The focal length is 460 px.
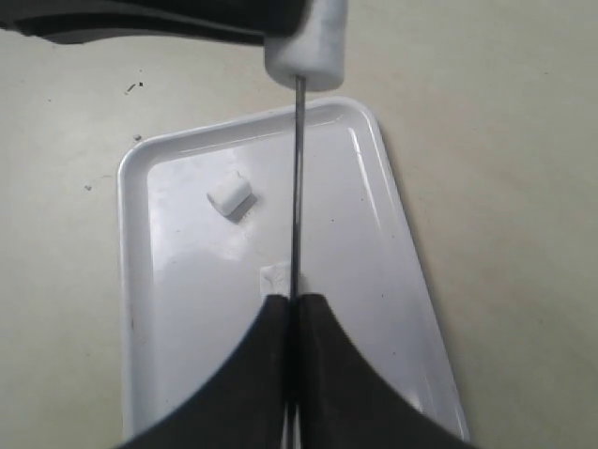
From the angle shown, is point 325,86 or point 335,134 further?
point 335,134

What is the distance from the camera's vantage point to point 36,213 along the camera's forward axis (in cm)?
32.4

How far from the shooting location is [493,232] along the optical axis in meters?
0.299

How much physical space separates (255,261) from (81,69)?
212 millimetres

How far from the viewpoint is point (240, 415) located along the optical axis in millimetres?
67

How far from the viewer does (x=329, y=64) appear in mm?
103

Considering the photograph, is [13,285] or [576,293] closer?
[576,293]

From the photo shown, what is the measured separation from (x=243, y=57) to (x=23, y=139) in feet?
0.572

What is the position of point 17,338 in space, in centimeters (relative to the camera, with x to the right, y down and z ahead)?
(-17.8, 7.2, 29.8)

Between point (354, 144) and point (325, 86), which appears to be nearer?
point (325, 86)

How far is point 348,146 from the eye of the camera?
31.5cm

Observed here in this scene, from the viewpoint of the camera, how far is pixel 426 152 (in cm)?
31.8

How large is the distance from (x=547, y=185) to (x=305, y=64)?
0.853 ft

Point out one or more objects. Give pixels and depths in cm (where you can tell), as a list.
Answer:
- rod (296, 253)
- tray (134, 280): 29.7 cm

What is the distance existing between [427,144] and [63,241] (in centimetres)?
25.7

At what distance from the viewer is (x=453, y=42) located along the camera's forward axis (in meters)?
0.345

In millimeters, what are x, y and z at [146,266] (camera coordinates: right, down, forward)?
(-99, 27, 302)

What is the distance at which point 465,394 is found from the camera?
27.1 cm
